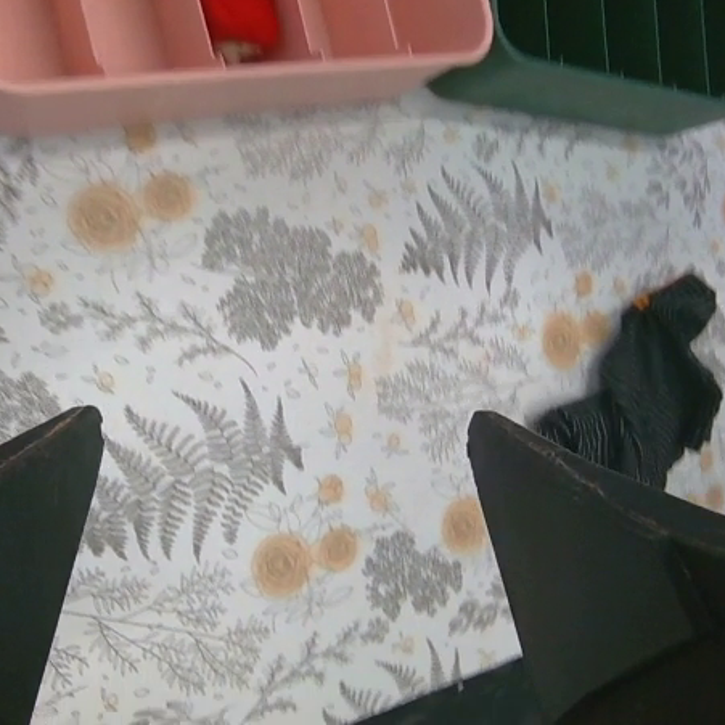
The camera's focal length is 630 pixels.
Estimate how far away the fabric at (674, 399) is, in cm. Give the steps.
Actual span ≈ 9.6 cm
Endpoints: (611, 349), (711, 428)
Span in the image = √((711 − 611)² + (428 − 349)²) = 127 px
Distance from the camera = focal length × actual span ÷ span in the image = 630 × 9.6 ÷ 127 = 47.6 cm
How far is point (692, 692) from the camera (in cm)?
7.0
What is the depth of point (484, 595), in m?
0.46
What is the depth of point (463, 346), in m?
0.47
